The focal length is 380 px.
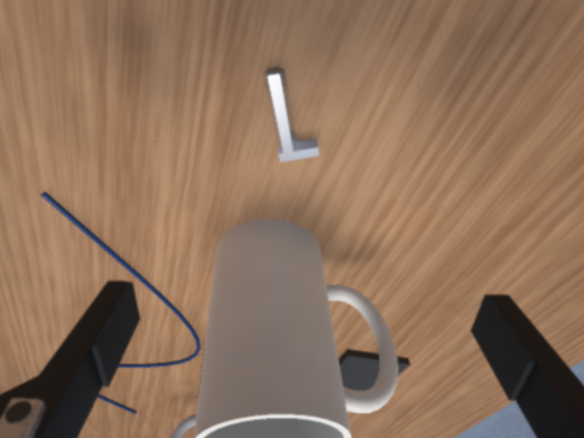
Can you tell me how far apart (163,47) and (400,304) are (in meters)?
0.25

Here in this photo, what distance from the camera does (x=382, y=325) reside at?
0.22 meters

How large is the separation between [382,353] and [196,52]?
182mm

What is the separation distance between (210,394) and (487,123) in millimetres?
189

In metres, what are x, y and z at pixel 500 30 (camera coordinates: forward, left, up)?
(0.165, -0.091, 0.082)

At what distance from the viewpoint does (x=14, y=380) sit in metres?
0.35

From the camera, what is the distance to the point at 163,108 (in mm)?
179

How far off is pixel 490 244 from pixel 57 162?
0.27m

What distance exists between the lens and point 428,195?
0.23 m

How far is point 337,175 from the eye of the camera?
212 millimetres

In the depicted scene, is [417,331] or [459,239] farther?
[417,331]

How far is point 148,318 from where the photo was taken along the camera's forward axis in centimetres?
29.5

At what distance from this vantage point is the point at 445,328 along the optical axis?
33.2cm

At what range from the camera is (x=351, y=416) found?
0.46 metres

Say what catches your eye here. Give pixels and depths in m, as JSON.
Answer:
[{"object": "hex key", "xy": [285, 118], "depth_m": 0.177}, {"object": "tile", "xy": [363, 369], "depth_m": 0.361}, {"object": "mug", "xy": [279, 349], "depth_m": 0.169}]

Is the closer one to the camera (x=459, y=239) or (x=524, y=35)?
(x=524, y=35)

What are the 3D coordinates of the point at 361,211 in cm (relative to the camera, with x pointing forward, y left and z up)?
(23.2, -4.2, 0.5)

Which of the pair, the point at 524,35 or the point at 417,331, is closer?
the point at 524,35
